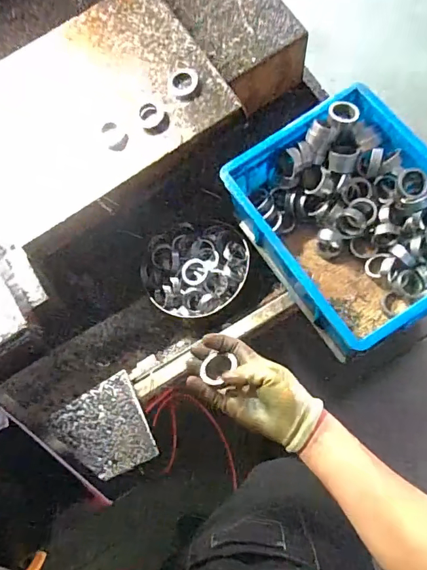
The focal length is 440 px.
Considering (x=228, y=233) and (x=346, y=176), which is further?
(x=228, y=233)

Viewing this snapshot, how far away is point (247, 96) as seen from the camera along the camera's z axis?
2.719 ft

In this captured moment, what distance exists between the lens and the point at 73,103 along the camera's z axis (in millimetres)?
769

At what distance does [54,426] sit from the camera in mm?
699

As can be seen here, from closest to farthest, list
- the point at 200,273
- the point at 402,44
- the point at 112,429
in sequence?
1. the point at 112,429
2. the point at 200,273
3. the point at 402,44

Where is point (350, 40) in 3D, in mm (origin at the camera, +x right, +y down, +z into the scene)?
(486, -858, 1656)

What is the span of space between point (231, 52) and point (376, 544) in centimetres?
75.9

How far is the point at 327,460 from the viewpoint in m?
0.442

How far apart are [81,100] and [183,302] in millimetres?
376

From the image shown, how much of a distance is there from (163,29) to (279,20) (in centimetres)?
20.1

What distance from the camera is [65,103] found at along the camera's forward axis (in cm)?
76.7

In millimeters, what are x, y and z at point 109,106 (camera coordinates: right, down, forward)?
(-170, -287, 755)

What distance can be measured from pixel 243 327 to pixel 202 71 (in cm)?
41.2

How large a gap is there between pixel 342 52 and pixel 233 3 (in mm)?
969

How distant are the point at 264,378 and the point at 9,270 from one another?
432mm

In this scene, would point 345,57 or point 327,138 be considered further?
point 345,57

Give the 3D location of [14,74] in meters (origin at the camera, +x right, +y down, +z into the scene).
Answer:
(-0.328, -0.341, 0.765)

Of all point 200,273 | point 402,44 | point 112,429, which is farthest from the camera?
point 402,44

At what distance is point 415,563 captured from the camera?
37.0 centimetres

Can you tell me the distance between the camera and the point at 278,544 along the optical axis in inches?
19.16

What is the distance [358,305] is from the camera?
2.310ft

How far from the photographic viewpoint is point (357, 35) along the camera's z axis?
5.430 ft
